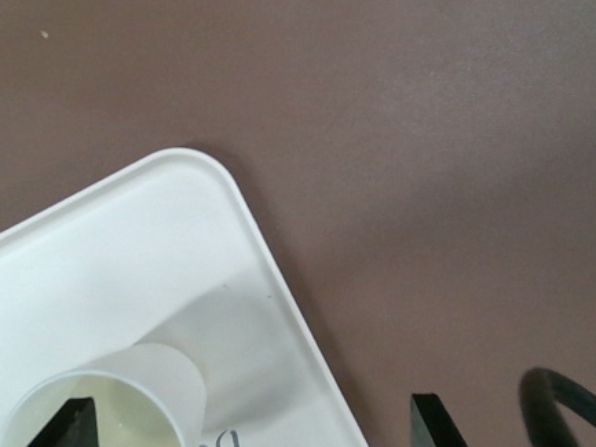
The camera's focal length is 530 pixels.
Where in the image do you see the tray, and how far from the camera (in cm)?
[120, 249], 28.2 cm

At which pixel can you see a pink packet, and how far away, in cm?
not visible

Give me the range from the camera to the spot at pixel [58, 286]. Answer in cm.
about 28.4 cm

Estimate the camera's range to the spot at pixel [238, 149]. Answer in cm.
about 28.1 cm

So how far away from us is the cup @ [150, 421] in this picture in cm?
about 27.9 cm

